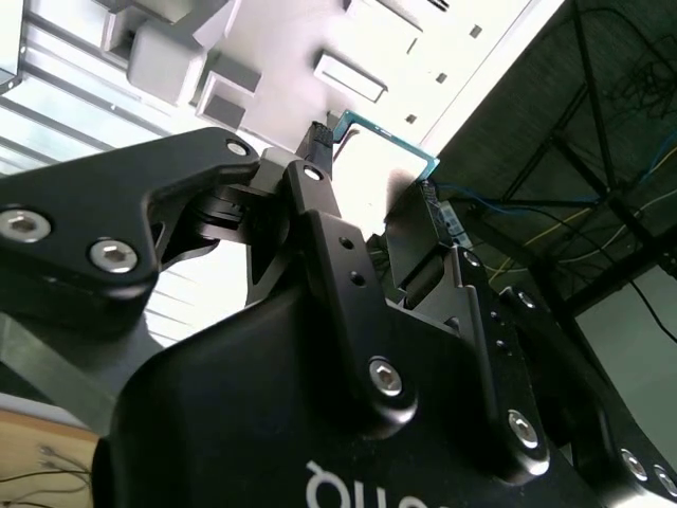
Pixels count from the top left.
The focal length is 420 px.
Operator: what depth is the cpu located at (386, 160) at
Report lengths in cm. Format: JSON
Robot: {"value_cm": 14.9}
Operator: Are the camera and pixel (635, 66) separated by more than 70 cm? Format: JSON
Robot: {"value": true}
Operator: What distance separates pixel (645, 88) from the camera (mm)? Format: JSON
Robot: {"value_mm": 1166}
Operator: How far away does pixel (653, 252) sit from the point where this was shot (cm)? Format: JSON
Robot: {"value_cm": 104.2}
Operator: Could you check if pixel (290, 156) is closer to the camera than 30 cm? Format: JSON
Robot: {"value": true}
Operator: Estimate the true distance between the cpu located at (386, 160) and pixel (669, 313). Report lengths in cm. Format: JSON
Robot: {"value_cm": 129.1}
